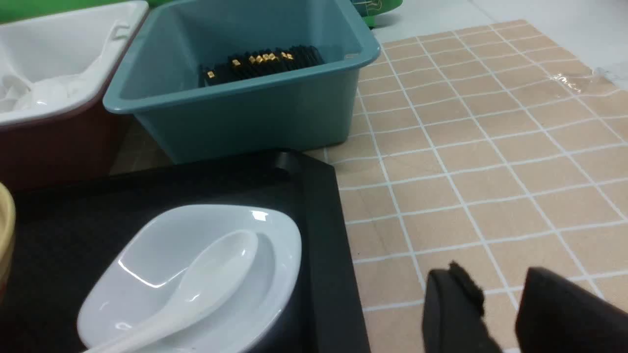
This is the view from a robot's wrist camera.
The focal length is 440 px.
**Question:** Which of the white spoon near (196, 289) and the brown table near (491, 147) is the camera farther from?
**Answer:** The brown table

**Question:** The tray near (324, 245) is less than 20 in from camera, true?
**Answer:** Yes

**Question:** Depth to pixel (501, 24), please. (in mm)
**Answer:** 595 mm

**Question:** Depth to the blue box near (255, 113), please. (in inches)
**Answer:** 14.7 in

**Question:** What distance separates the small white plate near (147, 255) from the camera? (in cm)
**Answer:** 30.8 cm

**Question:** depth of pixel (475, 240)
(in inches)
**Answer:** 12.2 in

